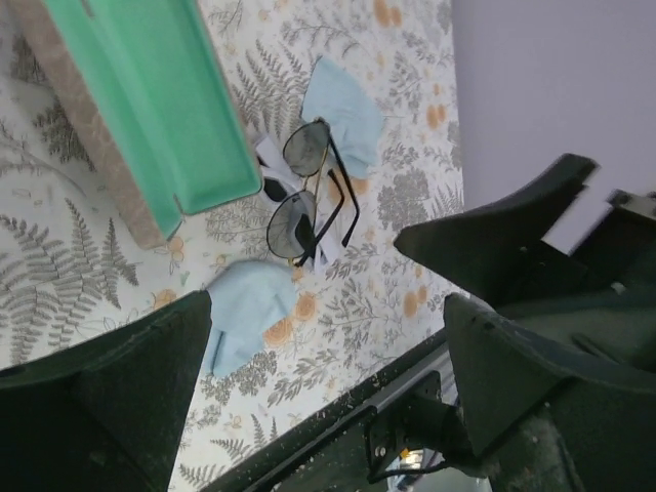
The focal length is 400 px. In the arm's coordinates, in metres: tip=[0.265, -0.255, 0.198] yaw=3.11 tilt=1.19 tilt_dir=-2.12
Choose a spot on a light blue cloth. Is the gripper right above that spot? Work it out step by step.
Light blue cloth: at (335, 97)
Where the gripper would land: (109, 288)
Offset right in the picture ≈ 0.230 m
Offset up in the picture ≈ 0.214 m
Picture right, in the arm's axes = (cos(yaw), sin(yaw)) = (cos(3.11), sin(3.11)) = (-1.000, 0.032)
Picture up, in the arm's axes = (-sin(yaw), cos(yaw)) = (-0.032, -1.000)
Move = offset right · picture right + offset up · picture up = 0.230 · (-1.000, 0.032) + 0.214 · (-0.032, -1.000) = (-0.237, -0.207) m
Goal = tip + move = (0.265, -0.255) + (-0.237, -0.207) = (0.028, -0.462) m
Length of the move = √((-0.237)² + (-0.207)²) = 0.315 m
Lined up (within 0.02 m)? 0.315 ≥ 0.02, so no
